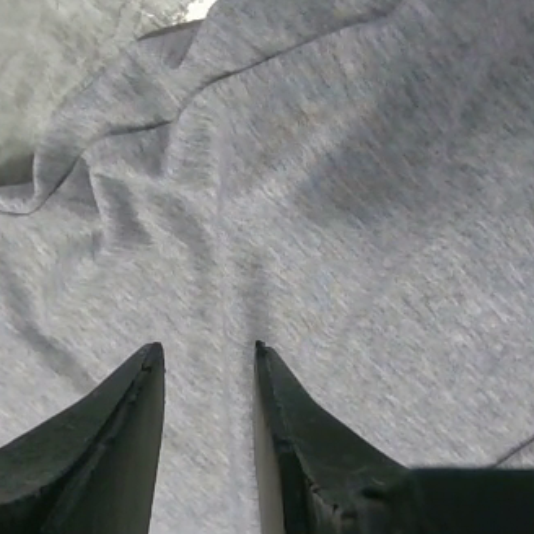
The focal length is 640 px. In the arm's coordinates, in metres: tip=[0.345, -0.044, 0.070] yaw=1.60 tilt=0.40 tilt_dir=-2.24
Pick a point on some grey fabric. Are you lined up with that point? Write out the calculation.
Grey fabric: at (432, 161)
Where the gripper would land: (270, 239)
Gap right in the picture: about 0.042 m
Gap up in the picture: about 0.031 m
Picture right, in the arm's axes = (cos(yaw), sin(yaw)) = (cos(1.60), sin(1.60)) = (-0.029, 1.000)
Picture up, in the arm's axes = (-sin(yaw), cos(yaw)) = (-1.000, -0.029)
Move = gap right * picture right + gap up * picture up = 0.042 * (-0.029, 1.000) + 0.031 * (-1.000, -0.029) = (-0.032, 0.041) m
Goal = tip + move = (0.345, -0.044) + (-0.032, 0.041) = (0.313, -0.003) m
Distance to move = sqrt((-0.032)^2 + 0.041^2) = 0.052 m
Lined up (within 0.02 m)? 0.052 >= 0.02, so no
